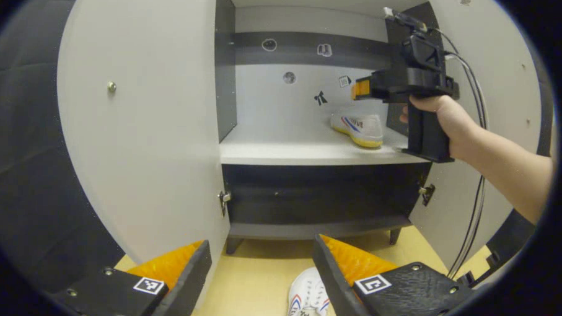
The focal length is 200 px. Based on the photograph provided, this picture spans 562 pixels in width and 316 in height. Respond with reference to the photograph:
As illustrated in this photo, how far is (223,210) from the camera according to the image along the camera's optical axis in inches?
15.41

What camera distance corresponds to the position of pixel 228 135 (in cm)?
48.0

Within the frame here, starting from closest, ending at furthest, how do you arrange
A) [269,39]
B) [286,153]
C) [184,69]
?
[184,69]
[286,153]
[269,39]

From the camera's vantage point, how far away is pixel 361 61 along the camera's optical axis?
498 millimetres

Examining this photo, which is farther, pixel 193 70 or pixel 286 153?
pixel 286 153

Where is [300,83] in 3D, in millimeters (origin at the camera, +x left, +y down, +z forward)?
(-63, -242, 537)

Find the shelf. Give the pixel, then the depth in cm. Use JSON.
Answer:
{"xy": [287, 152], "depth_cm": 38.3}

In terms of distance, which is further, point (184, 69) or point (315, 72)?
point (315, 72)

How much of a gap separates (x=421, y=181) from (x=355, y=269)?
0.44 meters

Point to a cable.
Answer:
(478,209)

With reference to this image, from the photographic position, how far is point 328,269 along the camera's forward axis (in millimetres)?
105

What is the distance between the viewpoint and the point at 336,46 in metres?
0.48

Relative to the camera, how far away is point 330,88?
1.770ft

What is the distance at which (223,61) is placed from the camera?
15.45 inches

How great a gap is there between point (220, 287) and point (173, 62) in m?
0.54

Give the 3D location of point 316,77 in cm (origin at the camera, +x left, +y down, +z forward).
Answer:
(-11.1, -26.3, 52.7)

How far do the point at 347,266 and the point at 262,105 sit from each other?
54.2cm

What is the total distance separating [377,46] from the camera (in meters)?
0.47

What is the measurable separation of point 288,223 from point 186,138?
325 mm
